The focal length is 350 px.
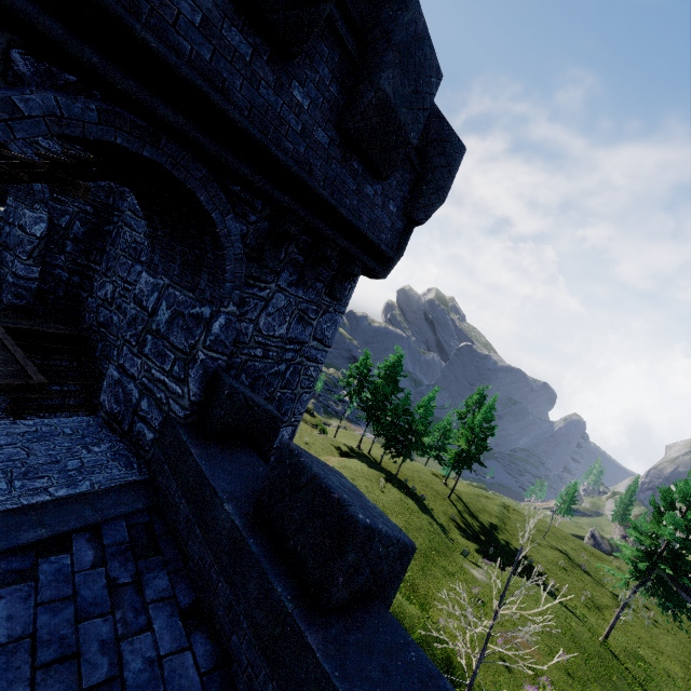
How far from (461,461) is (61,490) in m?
39.8

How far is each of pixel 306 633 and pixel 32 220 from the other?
1134cm

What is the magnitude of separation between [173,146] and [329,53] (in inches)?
91.5

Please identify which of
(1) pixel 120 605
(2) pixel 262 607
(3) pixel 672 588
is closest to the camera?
(2) pixel 262 607

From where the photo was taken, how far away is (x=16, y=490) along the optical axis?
408 centimetres

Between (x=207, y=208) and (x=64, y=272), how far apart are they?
868 centimetres

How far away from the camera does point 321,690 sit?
2.50 metres

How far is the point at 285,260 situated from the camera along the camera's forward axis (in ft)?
18.8

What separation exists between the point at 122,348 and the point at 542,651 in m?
27.2

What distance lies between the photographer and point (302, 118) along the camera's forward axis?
436 cm

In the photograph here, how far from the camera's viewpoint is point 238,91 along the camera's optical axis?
3602 mm

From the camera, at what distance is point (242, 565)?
3.36 metres

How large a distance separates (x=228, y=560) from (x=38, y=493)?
8.55 feet

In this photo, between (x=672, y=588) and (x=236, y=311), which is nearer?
(x=236, y=311)

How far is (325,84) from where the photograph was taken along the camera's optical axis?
14.6 ft

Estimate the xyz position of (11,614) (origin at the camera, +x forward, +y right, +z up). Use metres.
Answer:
(2.98, -2.88, -2.32)

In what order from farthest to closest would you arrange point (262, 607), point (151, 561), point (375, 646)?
point (151, 561) > point (262, 607) > point (375, 646)

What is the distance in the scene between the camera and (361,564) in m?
3.00

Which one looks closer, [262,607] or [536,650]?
[262,607]

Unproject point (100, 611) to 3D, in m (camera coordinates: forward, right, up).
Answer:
(3.28, -2.32, -2.52)

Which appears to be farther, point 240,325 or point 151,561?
point 240,325

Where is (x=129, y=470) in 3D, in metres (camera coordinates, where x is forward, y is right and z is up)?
(5.17, -3.24, -1.87)

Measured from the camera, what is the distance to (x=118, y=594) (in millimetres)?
3494
